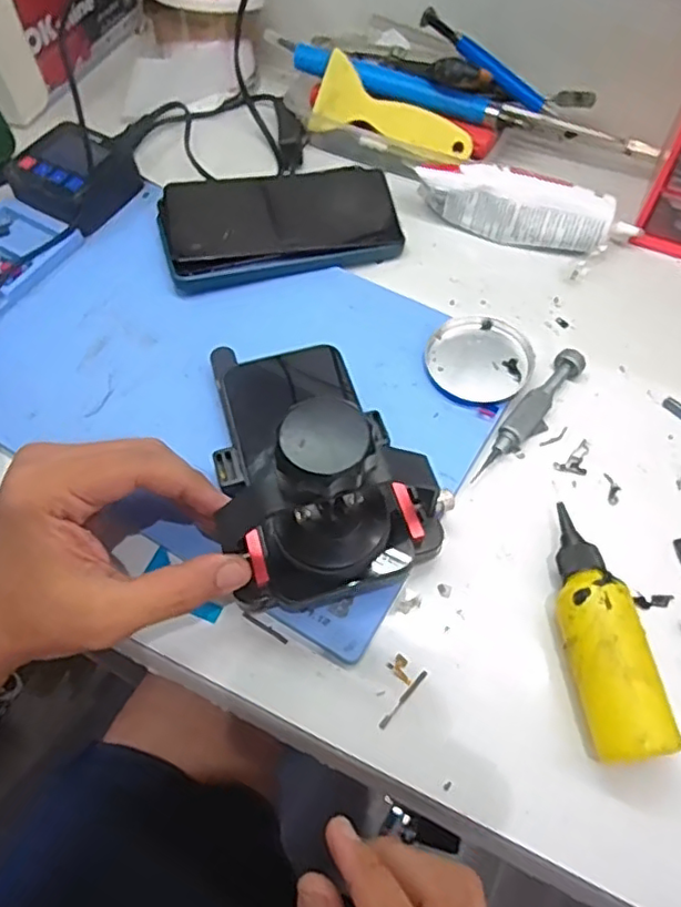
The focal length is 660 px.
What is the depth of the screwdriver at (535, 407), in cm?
38.7
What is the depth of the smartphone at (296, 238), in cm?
45.3
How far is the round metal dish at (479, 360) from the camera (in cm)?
40.8
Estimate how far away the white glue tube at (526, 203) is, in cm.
45.4
